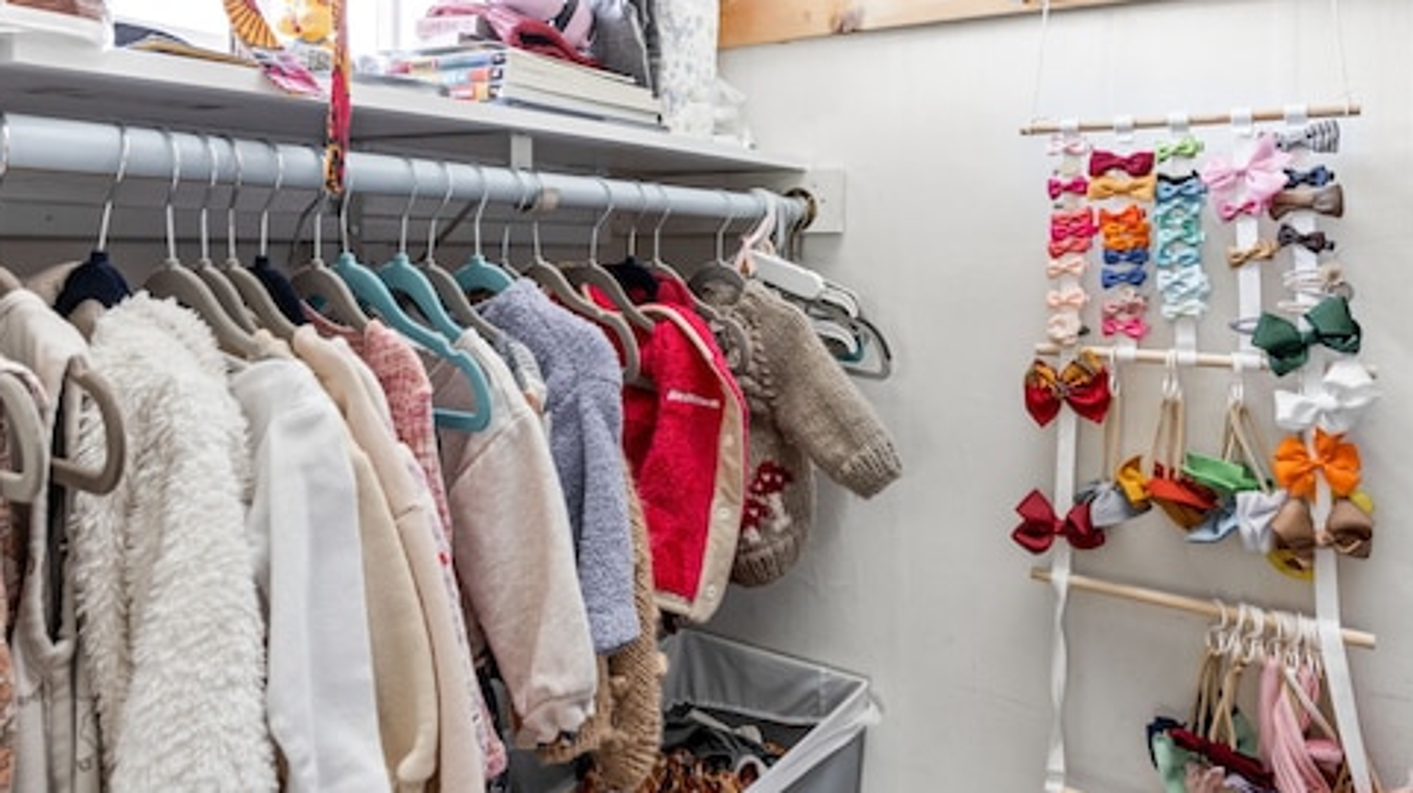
The range from the camera to the blue hanger at pixel (412, 330) is 0.866 metres.
The range from the camera to the hair bow at pixel (1308, 333) is 1.088 metres.
The range from the camera to the point at (929, 262) is 1.395 metres.
The range from the camera to the point at (254, 421) is 0.703 metres.
